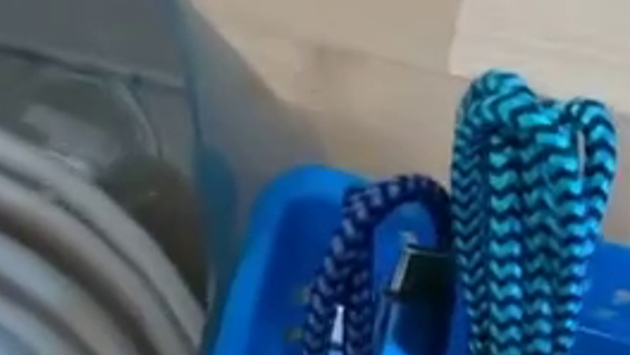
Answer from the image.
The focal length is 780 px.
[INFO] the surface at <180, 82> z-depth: 7.3 inches
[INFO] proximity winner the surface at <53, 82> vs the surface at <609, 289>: the surface at <609, 289>
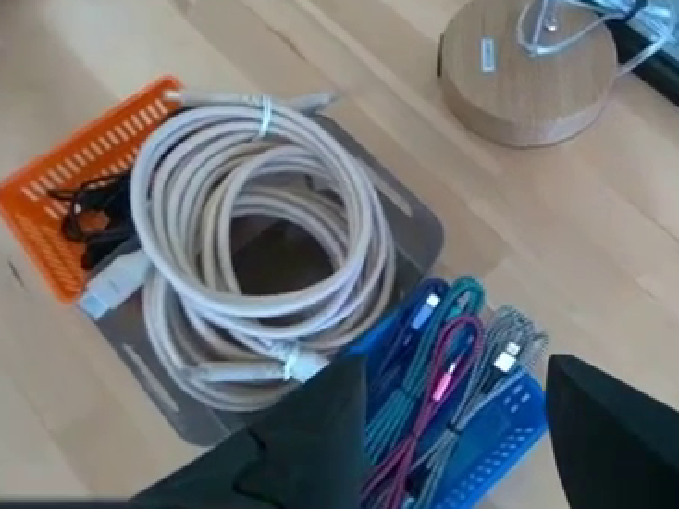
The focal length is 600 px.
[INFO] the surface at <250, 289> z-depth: 17.7 inches
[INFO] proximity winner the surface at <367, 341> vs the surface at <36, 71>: the surface at <367, 341>
